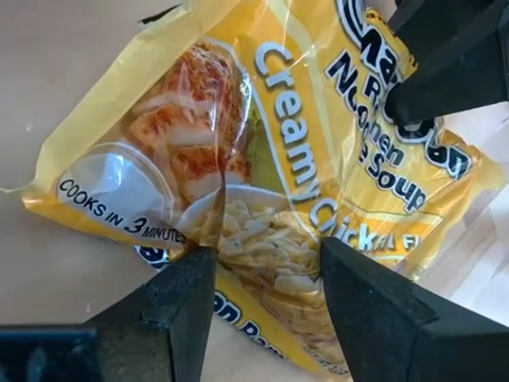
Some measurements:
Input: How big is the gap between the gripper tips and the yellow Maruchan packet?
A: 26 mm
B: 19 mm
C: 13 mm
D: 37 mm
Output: D
